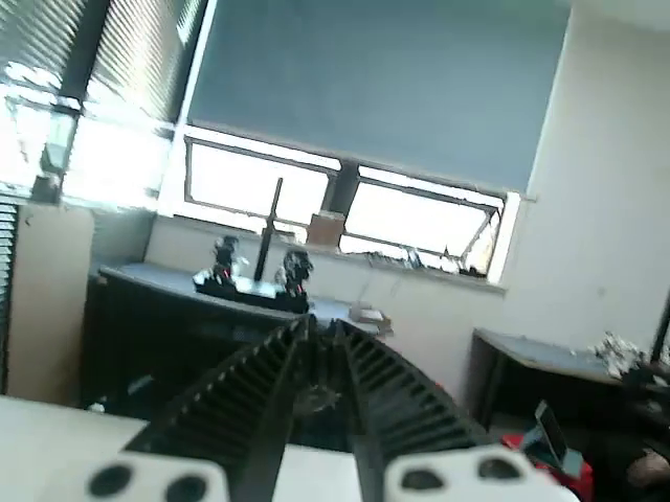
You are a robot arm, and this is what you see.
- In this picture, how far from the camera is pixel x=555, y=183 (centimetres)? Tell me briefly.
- Seen from the camera, pixel x=555, y=183 lies at a depth of 219 centimetres.
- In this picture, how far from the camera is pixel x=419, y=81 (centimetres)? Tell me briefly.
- Seen from the camera, pixel x=419, y=81 lies at a depth of 213 centimetres.
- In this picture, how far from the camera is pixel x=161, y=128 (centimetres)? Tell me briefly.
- Seen from the camera, pixel x=161, y=128 lies at a depth of 193 centimetres.
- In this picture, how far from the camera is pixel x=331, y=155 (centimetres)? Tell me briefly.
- Seen from the camera, pixel x=331, y=155 lies at a depth of 212 centimetres.
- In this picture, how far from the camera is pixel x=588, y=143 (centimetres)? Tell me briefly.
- Seen from the camera, pixel x=588, y=143 lies at a depth of 218 centimetres.
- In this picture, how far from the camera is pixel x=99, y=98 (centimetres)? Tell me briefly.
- Seen from the camera, pixel x=99, y=98 lies at a depth of 144 centimetres.
